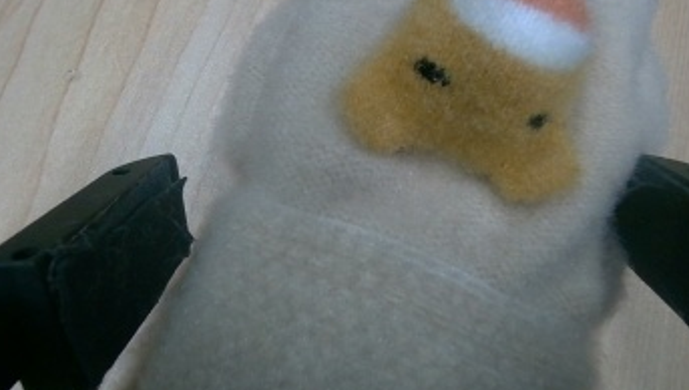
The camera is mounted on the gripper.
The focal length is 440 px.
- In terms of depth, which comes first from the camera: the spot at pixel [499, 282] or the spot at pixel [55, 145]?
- The spot at pixel [499, 282], it seems.
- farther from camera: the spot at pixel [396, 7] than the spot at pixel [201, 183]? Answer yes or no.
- No
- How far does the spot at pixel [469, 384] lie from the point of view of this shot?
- The spot at pixel [469, 384] sits about 0.064m away.
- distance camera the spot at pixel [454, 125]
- Approximately 0.067m.
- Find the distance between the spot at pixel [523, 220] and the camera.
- 0.069m, roughly.
